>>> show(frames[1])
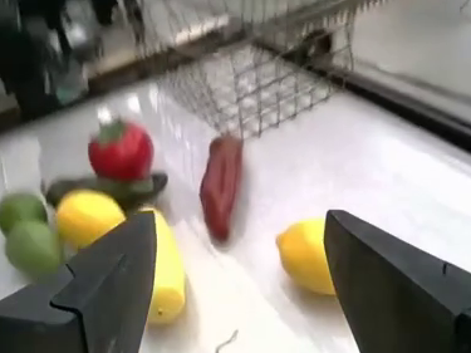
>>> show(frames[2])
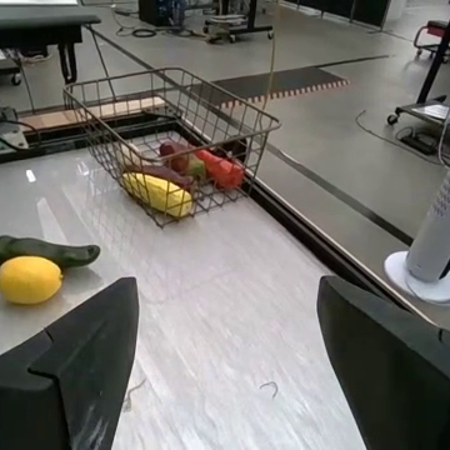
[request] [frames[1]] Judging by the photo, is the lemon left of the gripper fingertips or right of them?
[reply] right
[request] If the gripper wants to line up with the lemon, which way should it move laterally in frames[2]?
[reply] left
